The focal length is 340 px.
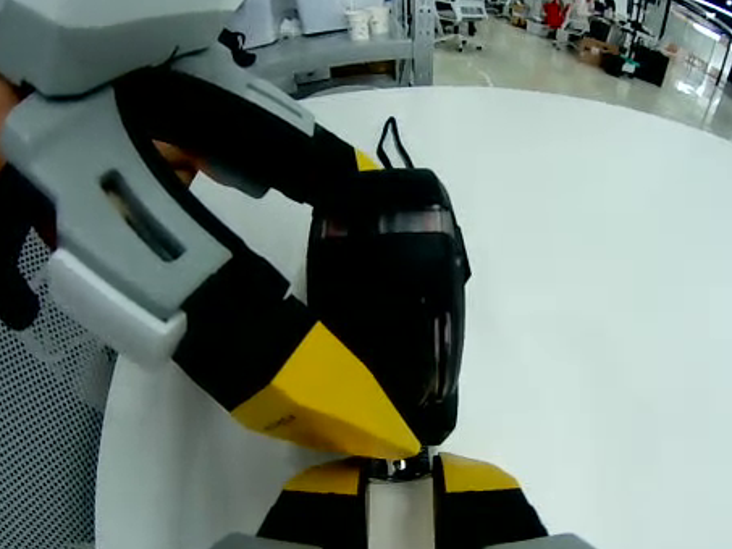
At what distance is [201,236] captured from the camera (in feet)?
0.218

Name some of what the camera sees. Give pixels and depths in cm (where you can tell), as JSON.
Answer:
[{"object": "single black tape measure", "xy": [387, 293], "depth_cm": 8.5}, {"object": "blade hook", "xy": [401, 465]}]

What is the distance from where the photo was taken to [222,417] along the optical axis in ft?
0.467

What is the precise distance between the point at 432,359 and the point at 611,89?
147.00 inches

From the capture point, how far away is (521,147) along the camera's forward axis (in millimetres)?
264

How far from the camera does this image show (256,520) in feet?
0.363

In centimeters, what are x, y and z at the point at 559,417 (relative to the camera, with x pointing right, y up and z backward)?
(8.5, -6.3, -12.4)

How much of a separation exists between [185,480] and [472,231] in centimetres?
20.9

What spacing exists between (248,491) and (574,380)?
0.517ft

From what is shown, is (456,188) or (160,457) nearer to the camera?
(160,457)

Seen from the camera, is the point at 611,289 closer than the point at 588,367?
No

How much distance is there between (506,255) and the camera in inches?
7.33

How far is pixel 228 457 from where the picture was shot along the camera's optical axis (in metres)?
0.130

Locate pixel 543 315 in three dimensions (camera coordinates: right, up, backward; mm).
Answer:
(91, -21, -158)

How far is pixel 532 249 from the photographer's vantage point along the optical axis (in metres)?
0.188

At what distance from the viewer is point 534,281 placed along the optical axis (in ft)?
0.567

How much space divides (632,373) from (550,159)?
0.197m

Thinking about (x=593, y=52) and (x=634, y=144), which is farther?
(x=593, y=52)
